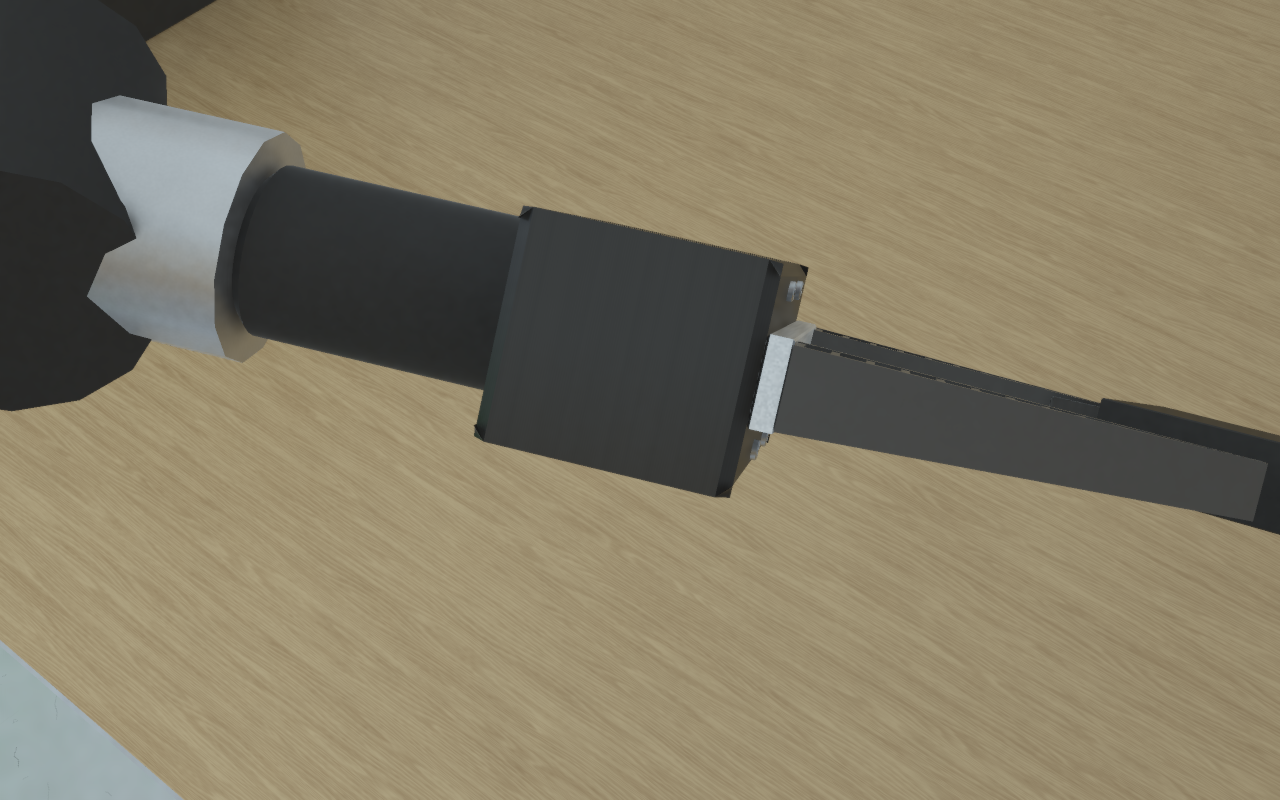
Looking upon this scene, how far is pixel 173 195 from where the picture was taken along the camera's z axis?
41.7 centimetres

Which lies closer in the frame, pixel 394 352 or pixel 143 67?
pixel 394 352

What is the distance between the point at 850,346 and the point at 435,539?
1393 mm

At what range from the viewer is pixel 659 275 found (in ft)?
1.198

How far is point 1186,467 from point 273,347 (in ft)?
5.788

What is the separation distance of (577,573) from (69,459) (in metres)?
0.603

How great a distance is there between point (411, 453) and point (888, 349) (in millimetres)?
1483

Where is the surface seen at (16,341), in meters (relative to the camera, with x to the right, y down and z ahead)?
(-0.156, -0.015, 0.434)

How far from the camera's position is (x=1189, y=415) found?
43.4 centimetres

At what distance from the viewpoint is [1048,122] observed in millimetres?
2269

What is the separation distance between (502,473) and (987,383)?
1.445 metres

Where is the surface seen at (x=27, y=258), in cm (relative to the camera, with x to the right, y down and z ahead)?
(-14.7, -3.4, 41.6)

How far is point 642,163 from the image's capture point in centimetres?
225.2

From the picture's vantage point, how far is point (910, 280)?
6.786ft

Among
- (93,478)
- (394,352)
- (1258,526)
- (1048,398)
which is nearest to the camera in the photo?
(1258,526)

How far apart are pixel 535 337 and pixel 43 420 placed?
5.704 feet

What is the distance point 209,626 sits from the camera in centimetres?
175.8

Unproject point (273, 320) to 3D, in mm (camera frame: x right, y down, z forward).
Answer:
(-91, -20, 429)

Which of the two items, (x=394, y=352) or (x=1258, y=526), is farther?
(x=394, y=352)

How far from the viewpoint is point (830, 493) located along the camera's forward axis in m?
1.840

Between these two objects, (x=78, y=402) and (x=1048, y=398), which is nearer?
(x=1048, y=398)

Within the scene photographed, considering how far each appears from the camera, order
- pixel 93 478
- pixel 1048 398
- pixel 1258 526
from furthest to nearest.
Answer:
pixel 93 478 > pixel 1048 398 > pixel 1258 526

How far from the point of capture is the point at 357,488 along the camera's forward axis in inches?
74.01
